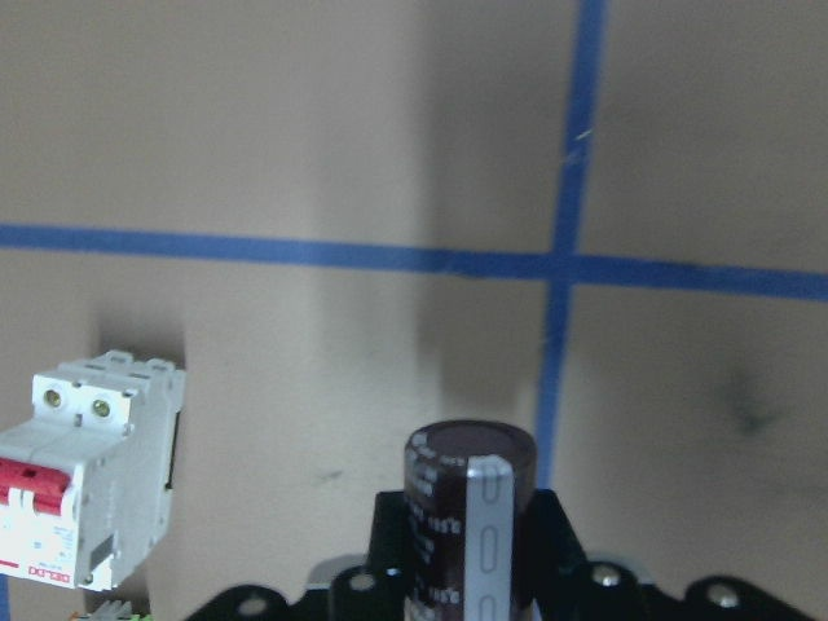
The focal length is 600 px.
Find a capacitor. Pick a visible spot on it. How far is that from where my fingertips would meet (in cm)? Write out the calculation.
Where the fingertips would meet: at (463, 527), depth ≈ 16.0 cm
Capacitor: at (470, 468), depth ≈ 12.8 cm
Ahead = object depth - fingertip depth = 12.8 - 16.0 = -3.2 cm
Right of the fingertips ≈ -0.1 cm
Down from the fingertips ≈ -2.4 cm
Straight-line distance = sqrt(ahead^2 + right^2 + down^2) = sqrt((-3.2)^2 + (-0.1)^2 + (-2.4)^2) = 4.0 cm
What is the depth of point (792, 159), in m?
0.21
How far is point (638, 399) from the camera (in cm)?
22.9
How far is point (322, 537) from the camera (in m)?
0.25
